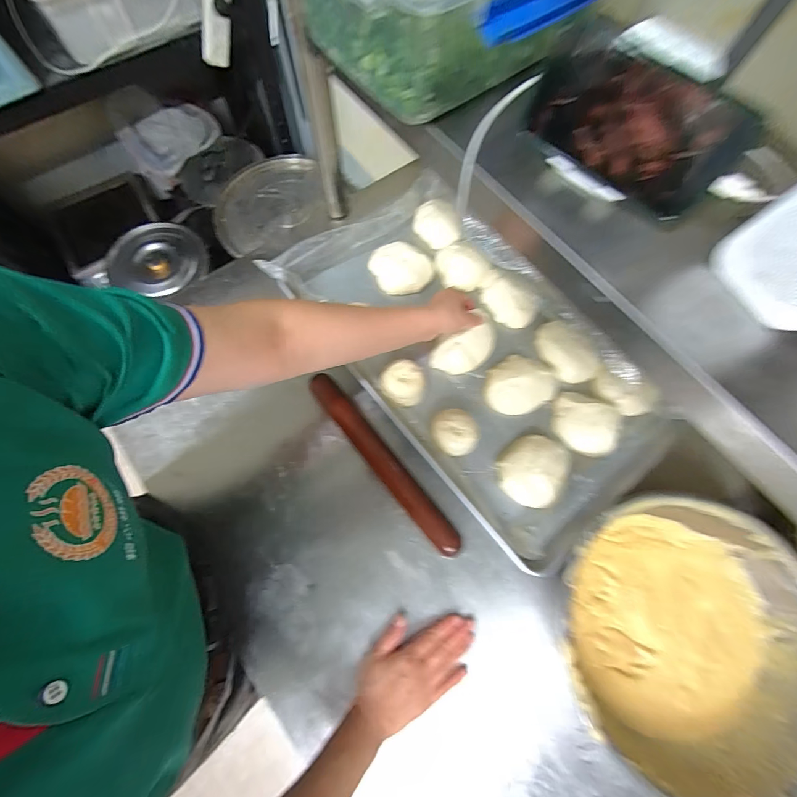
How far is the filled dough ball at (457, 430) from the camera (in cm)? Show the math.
Edges: (454, 408), (454, 457)
Real size ≈ 7.1 cm
Size in pixels = 457 − 408 = 49 px
Focal length ≈ 340 px
Depth = focal length × real size / size in pixels = 340 × 7.1 / 49 = 49.3 cm
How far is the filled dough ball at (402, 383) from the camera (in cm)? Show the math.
Edges: (402, 359), (402, 407)
Real size ≈ 7.4 cm
Size in pixels = 407 − 359 = 48 px
Depth = focal length × real size / size in pixels = 340 × 7.4 / 48 = 52.4 cm
